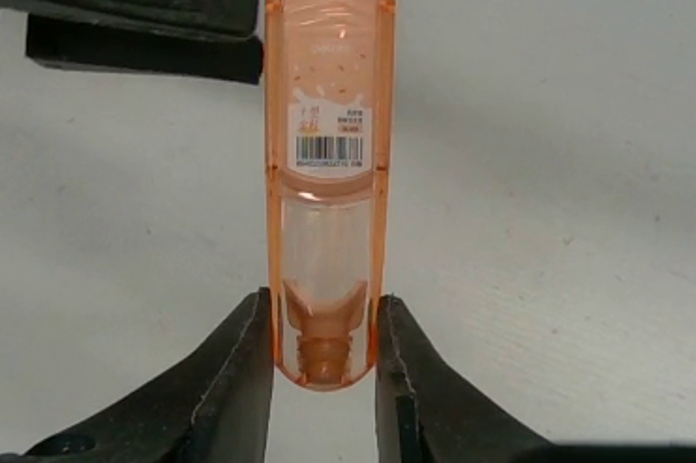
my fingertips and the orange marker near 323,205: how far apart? The distance from the fingertips to the orange marker is 2.3 centimeters.
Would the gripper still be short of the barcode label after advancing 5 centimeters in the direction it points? No
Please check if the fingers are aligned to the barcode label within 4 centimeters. Yes
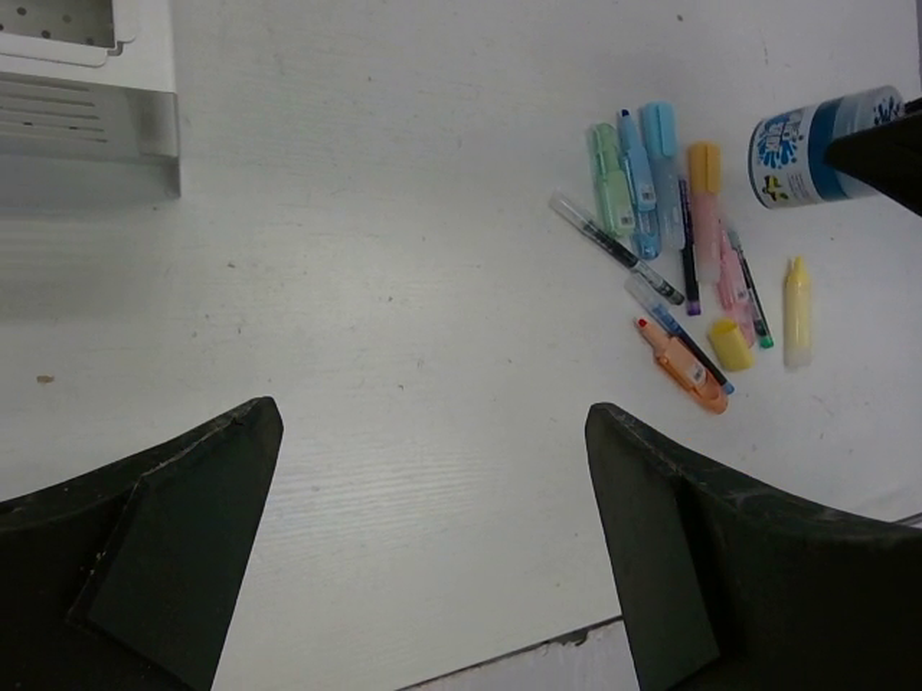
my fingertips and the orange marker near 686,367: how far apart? The distance from the fingertips to the orange marker near 686,367 is 35.5 centimeters.
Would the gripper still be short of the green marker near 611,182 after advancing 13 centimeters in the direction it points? Yes
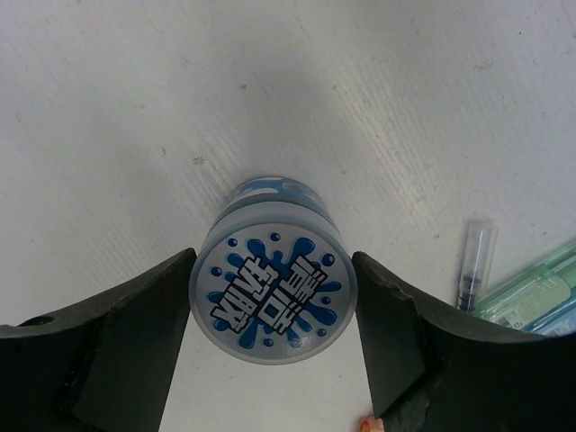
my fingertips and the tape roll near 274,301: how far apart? The distance from the fingertips to the tape roll near 274,301 is 2.3 centimeters.
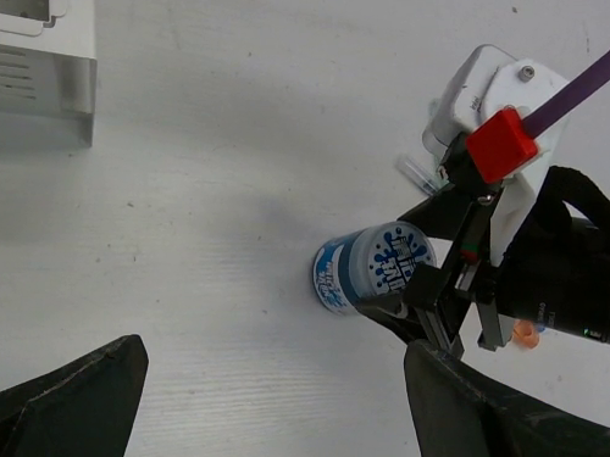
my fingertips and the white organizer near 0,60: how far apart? The distance from the fingertips to the white organizer near 0,60 is 17.5 centimeters.
